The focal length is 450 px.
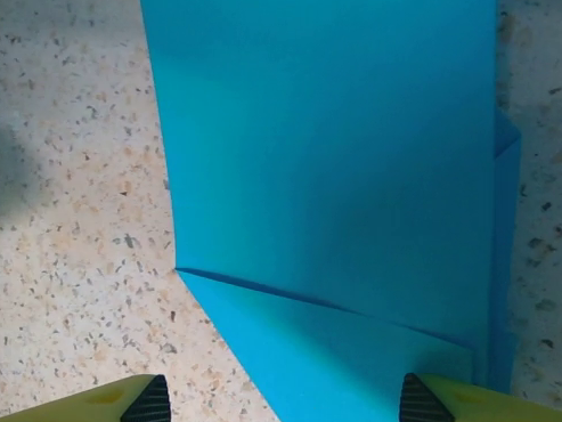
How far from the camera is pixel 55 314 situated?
0.576 feet

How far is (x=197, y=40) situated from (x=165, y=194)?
0.047 m

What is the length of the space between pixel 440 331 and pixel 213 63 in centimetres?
8.8

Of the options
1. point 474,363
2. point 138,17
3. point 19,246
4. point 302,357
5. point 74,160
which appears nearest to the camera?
point 474,363

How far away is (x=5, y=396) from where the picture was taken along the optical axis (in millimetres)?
201

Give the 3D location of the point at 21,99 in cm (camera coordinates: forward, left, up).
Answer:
(17.1, 10.0, 4.3)

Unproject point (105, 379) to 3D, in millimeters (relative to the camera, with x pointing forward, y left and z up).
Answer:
(165, 66, -64)

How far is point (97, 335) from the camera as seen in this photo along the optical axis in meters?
0.164

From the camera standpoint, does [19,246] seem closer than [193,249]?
No

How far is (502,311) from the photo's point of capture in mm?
95

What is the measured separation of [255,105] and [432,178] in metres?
0.048

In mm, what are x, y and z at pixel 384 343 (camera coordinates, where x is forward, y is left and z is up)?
(103, -24, -31)

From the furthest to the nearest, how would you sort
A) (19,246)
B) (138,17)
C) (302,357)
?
(19,246) > (138,17) > (302,357)

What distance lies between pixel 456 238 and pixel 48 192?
147 mm

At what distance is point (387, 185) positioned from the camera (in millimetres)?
100

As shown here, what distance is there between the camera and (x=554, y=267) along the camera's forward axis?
0.091 metres

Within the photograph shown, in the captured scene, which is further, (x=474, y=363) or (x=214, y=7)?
(x=214, y=7)

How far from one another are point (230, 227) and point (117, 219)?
0.166ft

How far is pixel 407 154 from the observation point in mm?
98

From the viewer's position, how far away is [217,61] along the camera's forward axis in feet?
0.395

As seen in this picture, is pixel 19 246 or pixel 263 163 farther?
pixel 19 246

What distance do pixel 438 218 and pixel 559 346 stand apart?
0.121ft

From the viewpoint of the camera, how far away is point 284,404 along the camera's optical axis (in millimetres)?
123
